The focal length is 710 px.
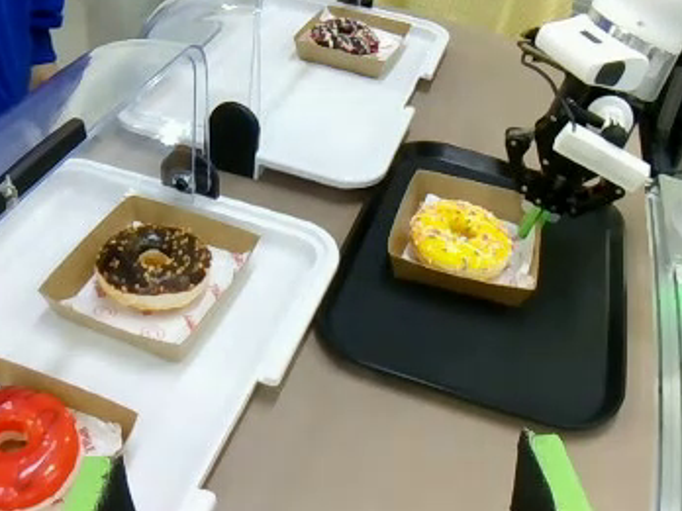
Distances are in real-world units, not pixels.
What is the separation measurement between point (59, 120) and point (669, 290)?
77.8 centimetres

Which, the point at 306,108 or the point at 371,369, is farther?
the point at 306,108

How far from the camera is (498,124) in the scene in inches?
34.29

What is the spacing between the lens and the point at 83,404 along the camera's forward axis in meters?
0.450

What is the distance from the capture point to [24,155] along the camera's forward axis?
35.9 centimetres

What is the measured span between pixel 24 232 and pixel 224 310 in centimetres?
20.7

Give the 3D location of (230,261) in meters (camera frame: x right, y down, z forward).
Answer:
(-0.093, 0.005, 0.591)

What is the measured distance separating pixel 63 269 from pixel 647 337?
515mm

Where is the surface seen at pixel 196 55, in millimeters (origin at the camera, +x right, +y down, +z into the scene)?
(-113, -159, 542)

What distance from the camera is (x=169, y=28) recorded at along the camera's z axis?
561 millimetres

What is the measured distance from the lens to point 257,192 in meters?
0.700

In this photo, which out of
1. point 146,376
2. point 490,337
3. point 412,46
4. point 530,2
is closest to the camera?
point 146,376

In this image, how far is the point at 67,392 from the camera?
1.475 ft

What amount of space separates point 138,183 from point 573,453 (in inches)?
17.83

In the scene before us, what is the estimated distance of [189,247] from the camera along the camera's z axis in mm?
582

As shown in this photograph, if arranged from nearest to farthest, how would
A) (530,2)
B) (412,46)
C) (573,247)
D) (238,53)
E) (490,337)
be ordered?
(490,337) → (573,247) → (238,53) → (412,46) → (530,2)

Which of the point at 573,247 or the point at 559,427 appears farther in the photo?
the point at 573,247

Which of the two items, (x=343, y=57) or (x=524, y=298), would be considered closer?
(x=524, y=298)

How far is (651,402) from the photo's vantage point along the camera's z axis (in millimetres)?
561

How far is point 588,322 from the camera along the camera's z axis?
2.046 ft

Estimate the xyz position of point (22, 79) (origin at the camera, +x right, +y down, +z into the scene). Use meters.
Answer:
(-0.370, -0.208, 0.758)

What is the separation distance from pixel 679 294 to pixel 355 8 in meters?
0.611

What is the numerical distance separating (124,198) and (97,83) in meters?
0.195
